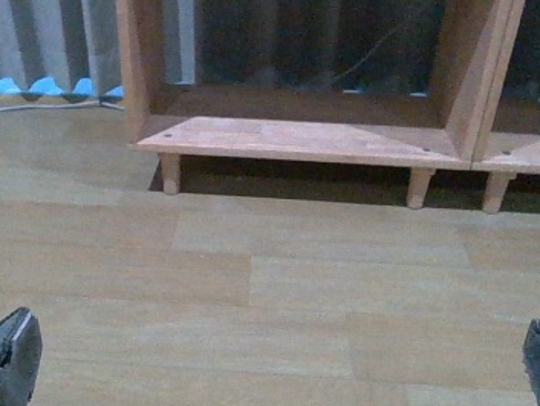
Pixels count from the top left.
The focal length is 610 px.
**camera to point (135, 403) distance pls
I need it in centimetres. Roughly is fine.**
73 centimetres

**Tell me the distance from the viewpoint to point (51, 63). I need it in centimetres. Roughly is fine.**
132 centimetres

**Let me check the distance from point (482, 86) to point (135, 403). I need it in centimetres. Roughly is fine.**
72 centimetres

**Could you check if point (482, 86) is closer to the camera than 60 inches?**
yes

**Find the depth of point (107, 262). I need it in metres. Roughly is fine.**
0.94 metres

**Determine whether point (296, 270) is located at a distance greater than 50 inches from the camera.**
no

